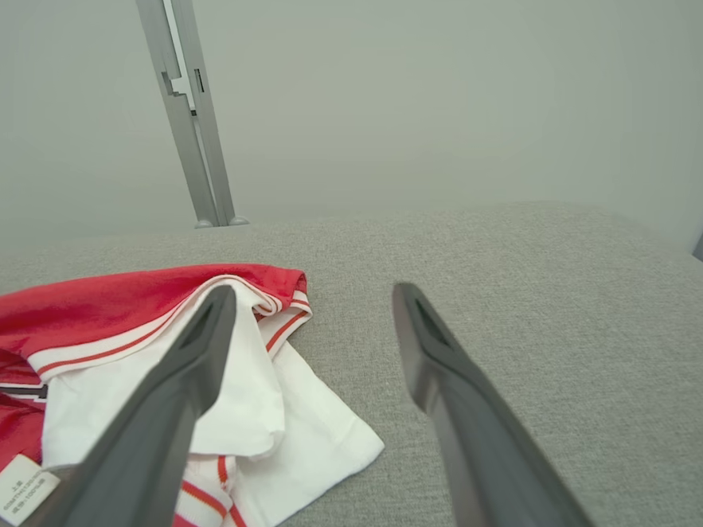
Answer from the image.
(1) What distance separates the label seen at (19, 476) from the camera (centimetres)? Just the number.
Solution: 17.1
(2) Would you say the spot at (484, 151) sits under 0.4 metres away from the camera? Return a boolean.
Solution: false
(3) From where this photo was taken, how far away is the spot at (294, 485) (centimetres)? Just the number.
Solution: 18.2
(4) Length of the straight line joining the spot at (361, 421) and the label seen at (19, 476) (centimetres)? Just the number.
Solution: 17.5
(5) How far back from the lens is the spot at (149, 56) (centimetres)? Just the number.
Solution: 57.0
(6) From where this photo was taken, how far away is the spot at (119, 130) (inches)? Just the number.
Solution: 24.5
